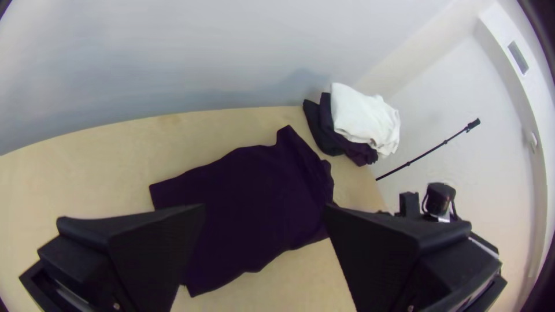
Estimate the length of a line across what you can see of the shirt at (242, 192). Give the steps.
Real span ≈ 18.9 cm
Edge pixels: (226, 154), (272, 260)
Span in pixels = √((272 - 226)² + (260 - 154)²) = 116 px
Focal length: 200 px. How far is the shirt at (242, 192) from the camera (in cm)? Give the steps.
Distance from the camera = focal length · real span / span in pixels = 200 · 18.9 / 116 = 32.6 cm
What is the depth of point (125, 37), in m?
0.24
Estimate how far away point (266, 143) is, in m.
0.44
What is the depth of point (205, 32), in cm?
33.6
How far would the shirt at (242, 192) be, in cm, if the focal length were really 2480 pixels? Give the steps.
Distance from the camera = focal length · real span / span in pixels = 2480 · 18.9 / 116 = 404.1 cm
